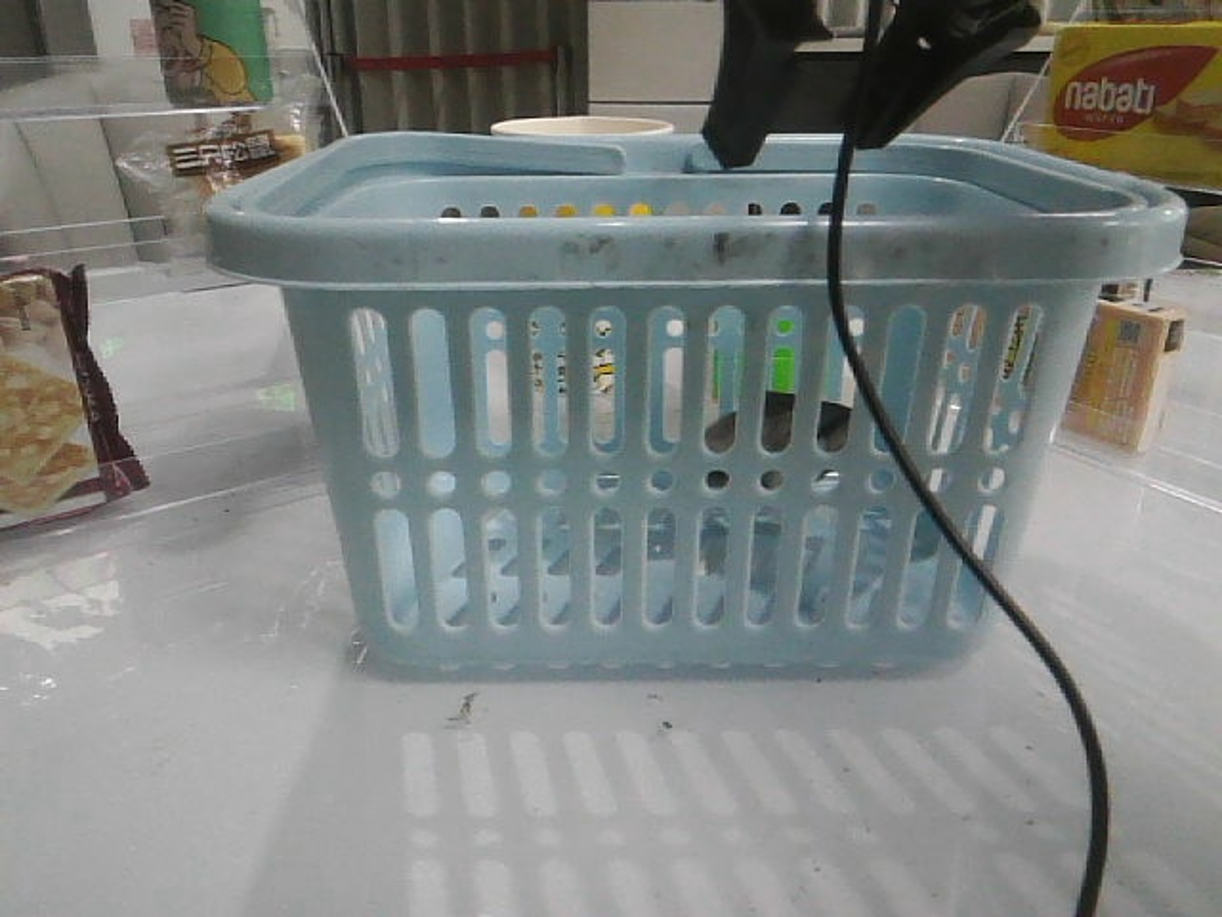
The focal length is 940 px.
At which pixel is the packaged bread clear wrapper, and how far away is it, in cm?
(168, 163), 54.6 cm
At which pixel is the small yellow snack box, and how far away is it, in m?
(1116, 383), 0.539 m
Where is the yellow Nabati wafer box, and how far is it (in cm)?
(1146, 98), 58.4 cm
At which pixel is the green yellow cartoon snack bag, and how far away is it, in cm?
(210, 52), 58.5 cm
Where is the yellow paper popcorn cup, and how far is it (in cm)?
(537, 128), 66.7 cm
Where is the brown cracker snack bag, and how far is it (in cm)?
(63, 451), 47.2 cm
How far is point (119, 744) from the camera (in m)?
0.338
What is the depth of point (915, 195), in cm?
46.5
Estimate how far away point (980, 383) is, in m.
0.309
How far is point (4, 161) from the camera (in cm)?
142.7
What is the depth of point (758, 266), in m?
0.271
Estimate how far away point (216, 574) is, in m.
0.444
